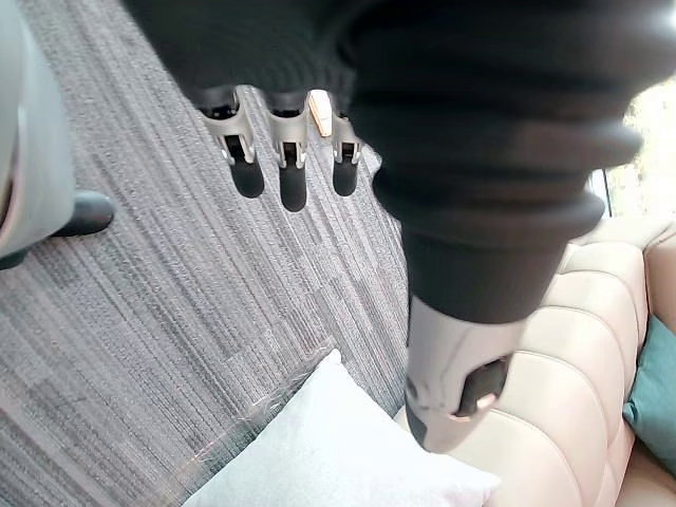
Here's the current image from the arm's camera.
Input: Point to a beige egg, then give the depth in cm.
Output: There isn't a beige egg in this view.
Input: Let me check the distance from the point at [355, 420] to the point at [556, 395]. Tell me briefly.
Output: About 42 centimeters.
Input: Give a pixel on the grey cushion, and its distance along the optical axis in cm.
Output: [338, 449], 53 centimeters
